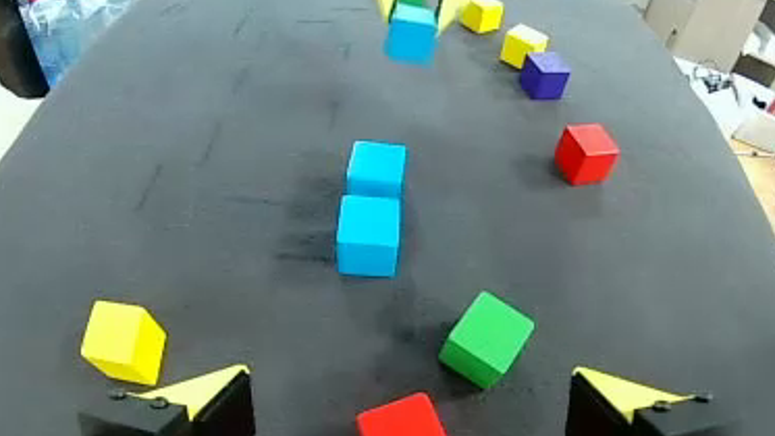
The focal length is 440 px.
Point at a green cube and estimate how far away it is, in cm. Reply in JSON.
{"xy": [483, 345], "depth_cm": 18.2}
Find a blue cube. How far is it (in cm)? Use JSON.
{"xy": [368, 221], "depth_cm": 21.7}
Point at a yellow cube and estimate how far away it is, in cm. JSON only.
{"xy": [123, 345], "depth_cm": 15.9}
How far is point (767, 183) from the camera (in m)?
1.55
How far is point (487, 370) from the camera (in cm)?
18.2
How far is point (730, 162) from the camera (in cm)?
33.9
